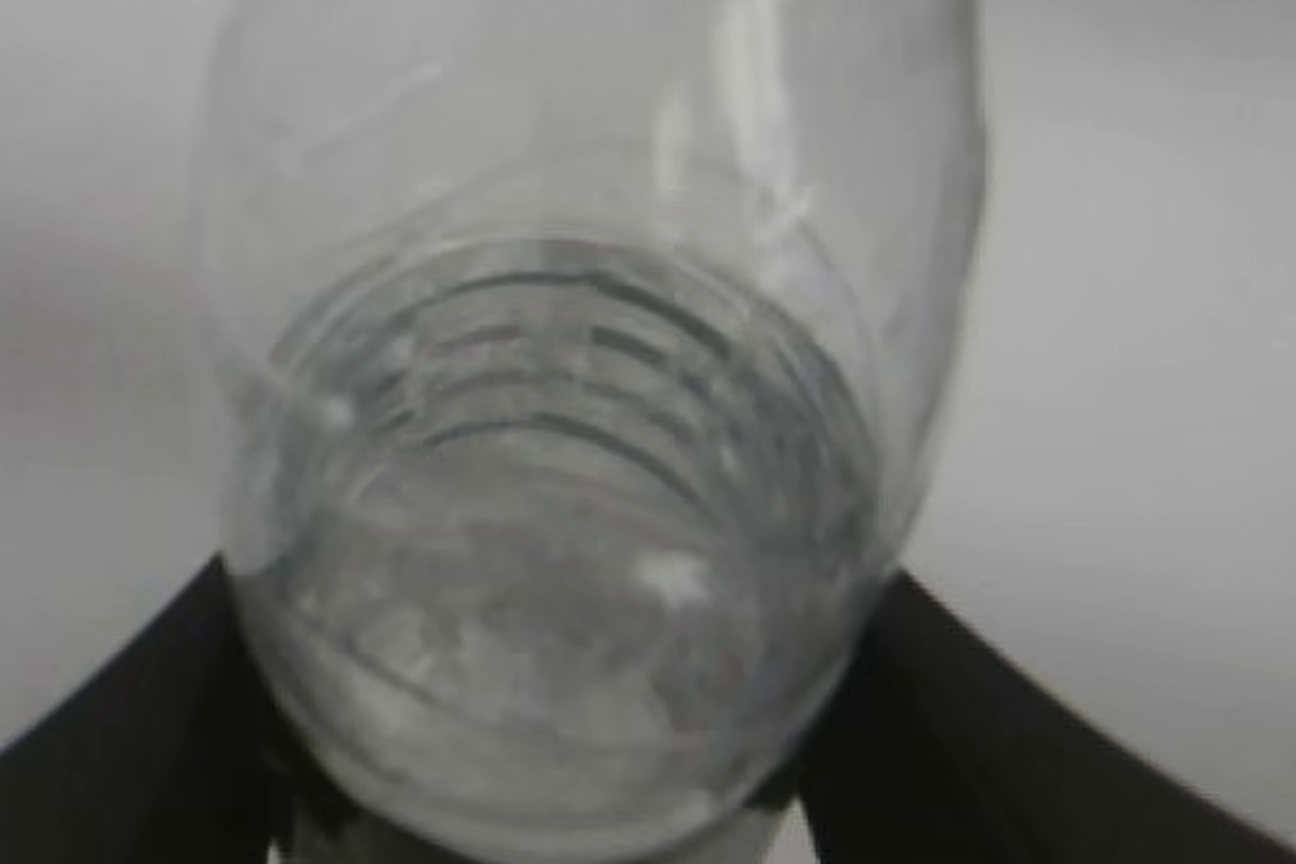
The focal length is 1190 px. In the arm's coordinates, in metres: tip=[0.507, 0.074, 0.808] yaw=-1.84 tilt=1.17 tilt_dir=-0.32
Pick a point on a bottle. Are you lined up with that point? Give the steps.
Bottle: at (661, 192)
Going straight down, the gripper lands at: (487, 817)
Offset right in the image: about 0.033 m
Offset up in the image: about 0.132 m
Image right, in the arm's axes = (cos(yaw), sin(yaw)) = (cos(-1.84), sin(-1.84)) = (-0.266, -0.964)
Image up, in the arm's axes = (-sin(yaw), cos(yaw)) = (0.964, -0.266)
Move = offset right * image right + offset up * image up = 0.033 * (-0.266, -0.964) + 0.132 * (0.964, -0.266) = (0.118, -0.067) m
New position = tip + move = (0.507, 0.074) + (0.118, -0.067) = (0.625, 0.007) m
Length of the move = sqrt(0.118^2 + (-0.067)^2) = 0.136 m
Lined up (within 0.02 m)? 0.136 >= 0.02, so no
